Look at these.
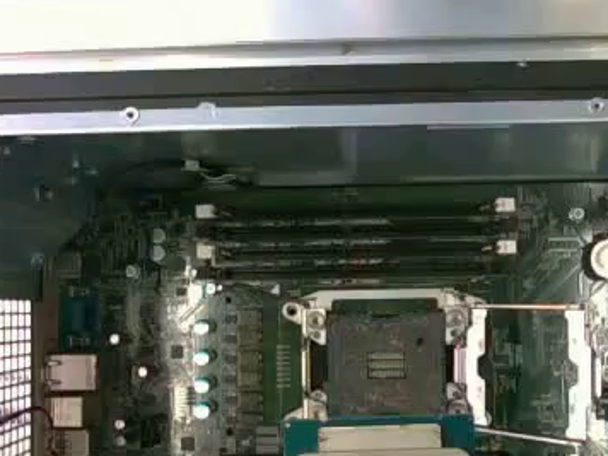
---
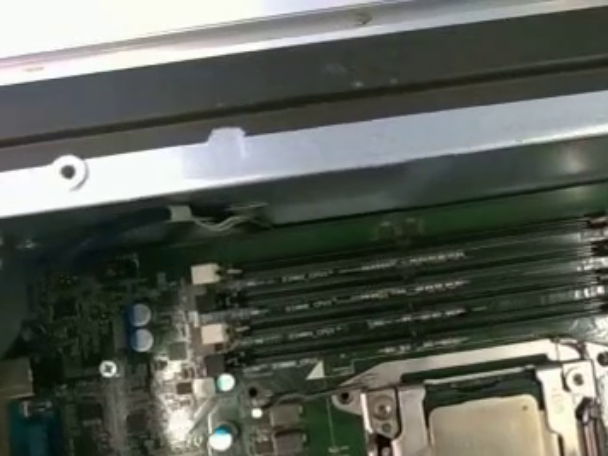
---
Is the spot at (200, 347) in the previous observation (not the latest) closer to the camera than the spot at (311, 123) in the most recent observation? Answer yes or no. No
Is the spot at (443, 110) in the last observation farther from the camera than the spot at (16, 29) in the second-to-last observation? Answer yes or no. No
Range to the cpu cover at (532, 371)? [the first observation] 33.2 centimeters
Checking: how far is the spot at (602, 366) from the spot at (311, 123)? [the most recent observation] 18.7 centimeters
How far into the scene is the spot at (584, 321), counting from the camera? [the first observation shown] 33.3 centimeters
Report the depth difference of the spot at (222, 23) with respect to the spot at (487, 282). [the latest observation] 4.2 centimeters
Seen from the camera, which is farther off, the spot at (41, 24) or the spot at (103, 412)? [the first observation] The spot at (41, 24)
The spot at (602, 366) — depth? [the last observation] 23.6 centimeters
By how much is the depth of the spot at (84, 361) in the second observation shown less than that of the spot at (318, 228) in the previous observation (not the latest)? 10.2 centimeters
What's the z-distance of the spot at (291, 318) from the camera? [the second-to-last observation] 34.3 centimeters
